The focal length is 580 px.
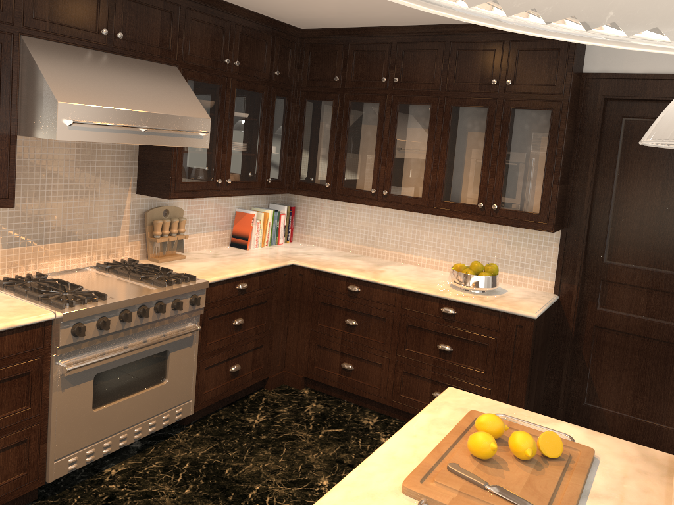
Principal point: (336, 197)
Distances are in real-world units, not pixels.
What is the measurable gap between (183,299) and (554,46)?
260 cm

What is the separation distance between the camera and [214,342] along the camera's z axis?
3.54m

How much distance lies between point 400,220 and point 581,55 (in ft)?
5.45

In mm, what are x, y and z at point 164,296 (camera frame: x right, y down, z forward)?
(-904, 522, 3051)

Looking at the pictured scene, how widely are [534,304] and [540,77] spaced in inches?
53.7

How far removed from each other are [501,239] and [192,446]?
234 centimetres

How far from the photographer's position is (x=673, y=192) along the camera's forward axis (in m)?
3.50

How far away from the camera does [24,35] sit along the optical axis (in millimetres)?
2650

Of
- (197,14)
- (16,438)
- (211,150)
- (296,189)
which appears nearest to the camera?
(16,438)

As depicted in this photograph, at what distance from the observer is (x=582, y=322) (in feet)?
12.4

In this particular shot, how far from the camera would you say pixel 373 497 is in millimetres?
1429

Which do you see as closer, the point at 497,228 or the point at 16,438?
the point at 16,438

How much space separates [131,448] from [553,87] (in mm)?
3174

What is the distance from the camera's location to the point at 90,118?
8.67ft

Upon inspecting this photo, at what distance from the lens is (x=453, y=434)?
1734mm

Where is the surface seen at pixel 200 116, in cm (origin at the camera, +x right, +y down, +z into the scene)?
(-76, -45, 323)

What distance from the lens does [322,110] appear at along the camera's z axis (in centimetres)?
433

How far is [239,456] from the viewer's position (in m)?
3.21

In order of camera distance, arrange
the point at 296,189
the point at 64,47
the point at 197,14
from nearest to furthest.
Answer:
the point at 64,47, the point at 197,14, the point at 296,189

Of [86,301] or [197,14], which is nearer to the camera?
[86,301]

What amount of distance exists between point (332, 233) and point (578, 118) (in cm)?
202

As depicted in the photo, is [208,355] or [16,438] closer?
[16,438]

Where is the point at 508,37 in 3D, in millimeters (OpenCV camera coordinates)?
(1059, -993, 3591)
